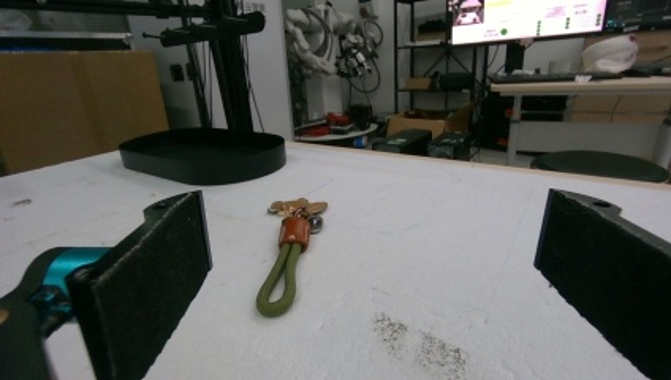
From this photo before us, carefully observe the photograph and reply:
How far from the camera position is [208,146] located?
23.29 inches

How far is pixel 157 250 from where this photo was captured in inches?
2.75

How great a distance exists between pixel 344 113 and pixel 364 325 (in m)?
3.220

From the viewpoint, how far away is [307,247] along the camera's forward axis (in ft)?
0.863

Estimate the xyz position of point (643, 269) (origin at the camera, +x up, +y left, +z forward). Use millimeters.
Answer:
(-16, -59, 66)

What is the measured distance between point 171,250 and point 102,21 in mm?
2773

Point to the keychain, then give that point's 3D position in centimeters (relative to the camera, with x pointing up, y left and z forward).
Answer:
(290, 263), at (-5.0, 3.0, 23.1)

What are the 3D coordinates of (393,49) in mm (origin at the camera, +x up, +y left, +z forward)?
(1295, -539, 3184)

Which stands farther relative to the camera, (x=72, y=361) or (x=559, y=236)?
(x=72, y=361)

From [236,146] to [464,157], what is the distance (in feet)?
5.072

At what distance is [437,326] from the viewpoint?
17.9 cm

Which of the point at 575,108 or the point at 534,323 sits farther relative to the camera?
the point at 575,108

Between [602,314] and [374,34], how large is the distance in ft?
11.371

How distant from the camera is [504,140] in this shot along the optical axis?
8.476 feet

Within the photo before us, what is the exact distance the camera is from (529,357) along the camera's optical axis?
157 mm

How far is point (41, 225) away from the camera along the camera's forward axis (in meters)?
0.335

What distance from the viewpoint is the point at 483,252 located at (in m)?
0.240
